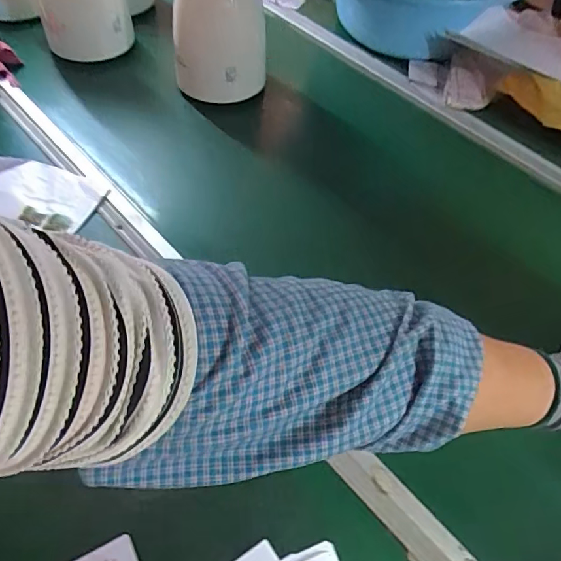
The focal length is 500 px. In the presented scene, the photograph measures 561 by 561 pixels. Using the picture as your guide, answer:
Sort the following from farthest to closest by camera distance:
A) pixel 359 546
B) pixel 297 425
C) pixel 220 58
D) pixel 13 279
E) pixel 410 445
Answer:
pixel 220 58 > pixel 359 546 > pixel 410 445 > pixel 297 425 > pixel 13 279

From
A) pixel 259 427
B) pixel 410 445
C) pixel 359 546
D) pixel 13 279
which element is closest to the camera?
pixel 13 279

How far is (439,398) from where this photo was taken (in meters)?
0.304

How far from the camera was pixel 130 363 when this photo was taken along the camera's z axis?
0.694 ft

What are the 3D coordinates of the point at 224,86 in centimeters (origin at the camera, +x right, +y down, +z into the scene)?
(-8.2, -28.2, 73.9)

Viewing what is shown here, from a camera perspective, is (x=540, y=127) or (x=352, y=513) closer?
(x=352, y=513)

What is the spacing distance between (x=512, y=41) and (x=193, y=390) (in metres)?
0.811

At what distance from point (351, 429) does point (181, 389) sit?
0.108 meters

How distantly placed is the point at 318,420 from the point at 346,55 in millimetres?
702

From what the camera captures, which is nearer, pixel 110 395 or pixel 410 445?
pixel 110 395

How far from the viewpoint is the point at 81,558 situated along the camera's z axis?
1.370 ft

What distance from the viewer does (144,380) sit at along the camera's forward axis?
0.708ft

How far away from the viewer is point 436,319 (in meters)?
0.314

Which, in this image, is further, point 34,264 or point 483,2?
point 483,2

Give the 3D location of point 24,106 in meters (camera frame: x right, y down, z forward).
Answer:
(-0.386, -0.261, 0.754)

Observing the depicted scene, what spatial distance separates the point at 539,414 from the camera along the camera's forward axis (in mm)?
358

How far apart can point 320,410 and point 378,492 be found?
0.760 ft

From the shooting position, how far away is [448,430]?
0.310m

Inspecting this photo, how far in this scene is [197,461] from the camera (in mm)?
272

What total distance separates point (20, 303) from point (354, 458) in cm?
38.8

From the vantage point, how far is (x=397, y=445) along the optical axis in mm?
319

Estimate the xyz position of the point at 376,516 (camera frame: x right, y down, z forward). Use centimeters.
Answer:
(8.8, 21.6, 45.9)
